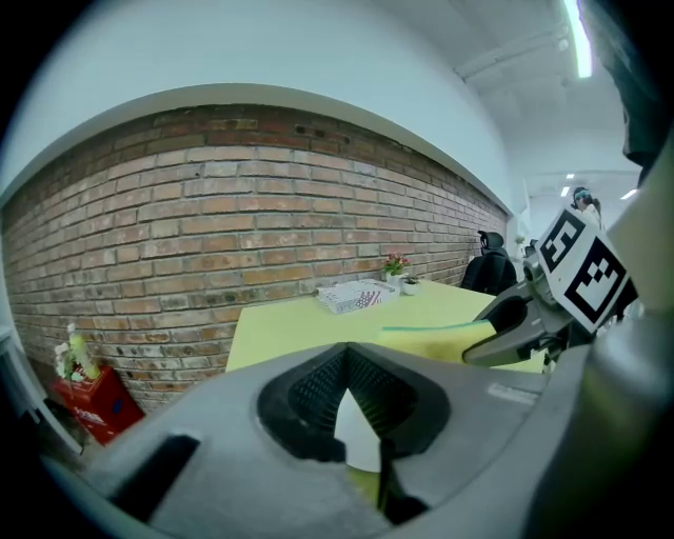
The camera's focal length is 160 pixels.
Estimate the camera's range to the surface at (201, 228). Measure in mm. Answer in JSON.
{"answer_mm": 383}
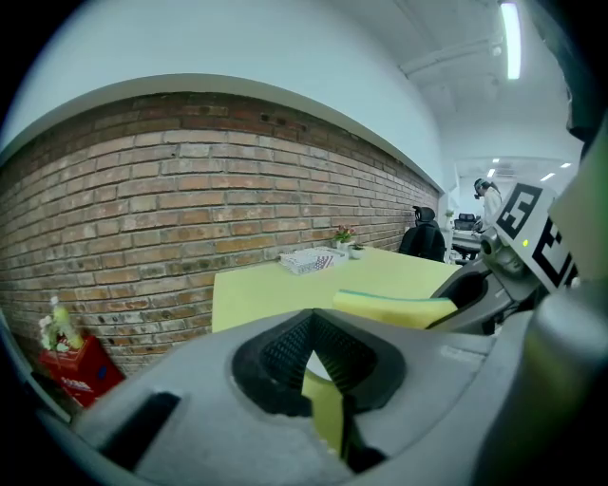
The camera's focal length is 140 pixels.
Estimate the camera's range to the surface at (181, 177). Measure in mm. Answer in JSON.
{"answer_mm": 370}
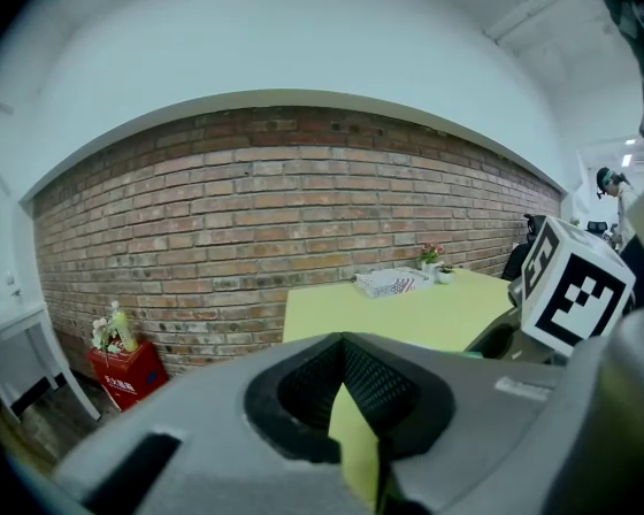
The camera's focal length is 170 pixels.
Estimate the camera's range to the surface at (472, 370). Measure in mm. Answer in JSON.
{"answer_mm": 44}
